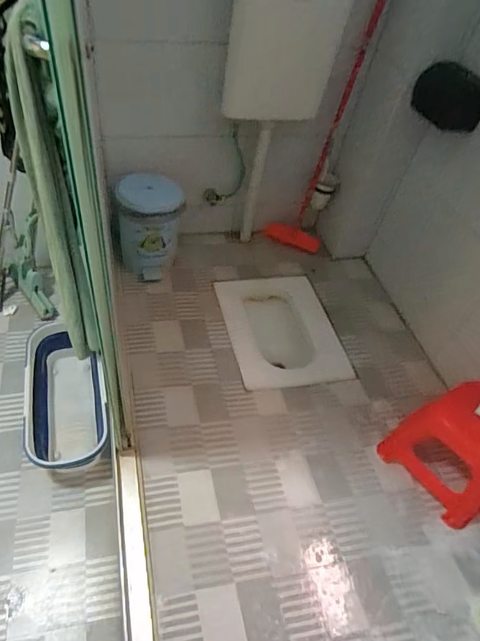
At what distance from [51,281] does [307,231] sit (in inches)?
45.87

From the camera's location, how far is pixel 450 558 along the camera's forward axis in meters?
1.122

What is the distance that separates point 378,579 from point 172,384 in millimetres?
801

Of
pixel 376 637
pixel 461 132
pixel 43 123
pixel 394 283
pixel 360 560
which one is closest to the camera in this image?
pixel 43 123

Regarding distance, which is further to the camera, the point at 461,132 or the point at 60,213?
the point at 461,132

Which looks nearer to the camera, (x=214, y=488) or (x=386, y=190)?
(x=214, y=488)

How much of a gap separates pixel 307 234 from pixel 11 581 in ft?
5.498

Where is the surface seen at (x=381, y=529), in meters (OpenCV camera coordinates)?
(0.388, 0.585, 1.157)

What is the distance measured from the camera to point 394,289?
69.45 inches

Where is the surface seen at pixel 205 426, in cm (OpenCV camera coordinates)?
(-11.5, 33.9, 128.1)

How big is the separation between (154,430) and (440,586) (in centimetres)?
86.6

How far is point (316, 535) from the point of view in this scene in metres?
1.105

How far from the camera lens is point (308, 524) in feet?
3.693

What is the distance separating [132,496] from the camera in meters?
1.064

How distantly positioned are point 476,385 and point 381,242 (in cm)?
80.4

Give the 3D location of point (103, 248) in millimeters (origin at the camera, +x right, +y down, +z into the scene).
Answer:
(-362, -186, 1055)

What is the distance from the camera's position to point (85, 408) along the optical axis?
1.377 metres

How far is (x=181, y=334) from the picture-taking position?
151.5cm

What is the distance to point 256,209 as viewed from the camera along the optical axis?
74.40 inches

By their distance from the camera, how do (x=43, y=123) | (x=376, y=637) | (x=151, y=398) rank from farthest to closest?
(x=151, y=398) > (x=376, y=637) > (x=43, y=123)

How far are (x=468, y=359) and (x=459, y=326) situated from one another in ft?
0.397

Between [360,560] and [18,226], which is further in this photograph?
[18,226]

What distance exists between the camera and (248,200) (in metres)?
1.862
